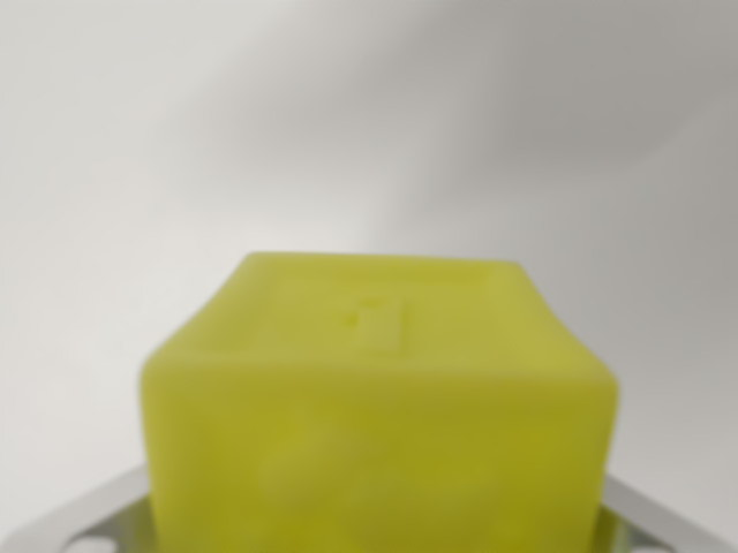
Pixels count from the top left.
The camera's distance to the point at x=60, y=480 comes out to 0.27 m.
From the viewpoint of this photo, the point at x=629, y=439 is 0.26 m away.
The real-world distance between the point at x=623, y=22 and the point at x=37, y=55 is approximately 0.21 m.
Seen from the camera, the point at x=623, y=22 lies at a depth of 0.21 m.
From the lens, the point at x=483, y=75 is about 0.22 m away.
